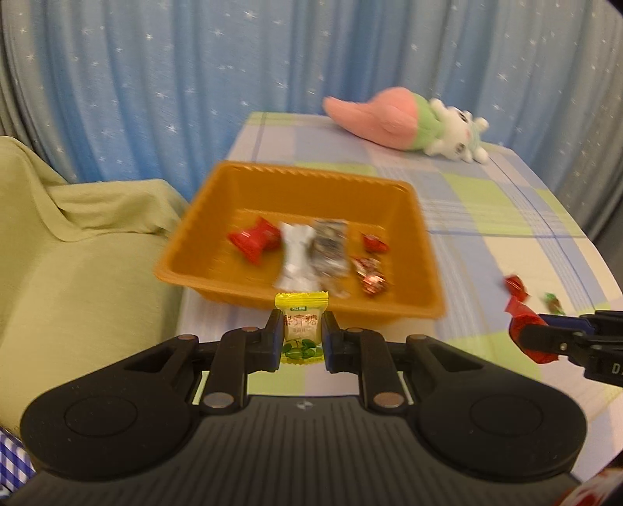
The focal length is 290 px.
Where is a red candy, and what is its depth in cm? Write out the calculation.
Position in the image: (255, 239)
Opposite edges: (240, 251), (274, 226)
Size in pixels = √((274 − 240)² + (251 − 226)²) = 42 px
True size ≈ 5.2 cm
Distance = focal length × true size / size in pixels = 290 × 5.2 / 42 = 35.9 cm
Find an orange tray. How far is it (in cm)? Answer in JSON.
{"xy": [234, 187], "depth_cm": 39.6}
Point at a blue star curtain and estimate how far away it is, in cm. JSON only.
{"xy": [195, 78], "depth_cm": 66.6}
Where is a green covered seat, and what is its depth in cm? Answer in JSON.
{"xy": [78, 253], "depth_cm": 75.0}
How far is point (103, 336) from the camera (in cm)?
57.8
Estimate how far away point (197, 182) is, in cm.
90.9
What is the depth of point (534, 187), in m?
0.561
